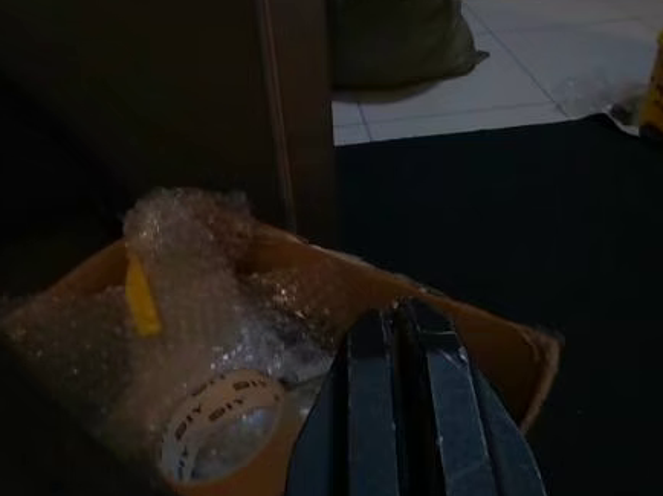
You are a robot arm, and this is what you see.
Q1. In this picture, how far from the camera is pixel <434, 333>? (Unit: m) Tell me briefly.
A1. Looking through the camera, pixel <434, 333> is about 0.089 m away.

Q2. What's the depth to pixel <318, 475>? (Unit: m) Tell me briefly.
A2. The estimated depth of pixel <318, 475> from the camera is 0.074 m.

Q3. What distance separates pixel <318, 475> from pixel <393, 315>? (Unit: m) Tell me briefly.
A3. The distance from pixel <318, 475> to pixel <393, 315> is 0.031 m.

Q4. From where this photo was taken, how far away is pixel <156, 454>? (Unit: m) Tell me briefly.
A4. Pixel <156, 454> lies at roughly 0.358 m from the camera.

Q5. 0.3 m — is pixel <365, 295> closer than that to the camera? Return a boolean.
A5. false

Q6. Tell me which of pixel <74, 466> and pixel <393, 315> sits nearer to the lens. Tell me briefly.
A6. Of pixel <393, 315> and pixel <74, 466>, the one nearer the lens is pixel <393, 315>.

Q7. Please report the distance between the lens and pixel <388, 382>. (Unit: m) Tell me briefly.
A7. Pixel <388, 382> lies at roughly 0.082 m from the camera.

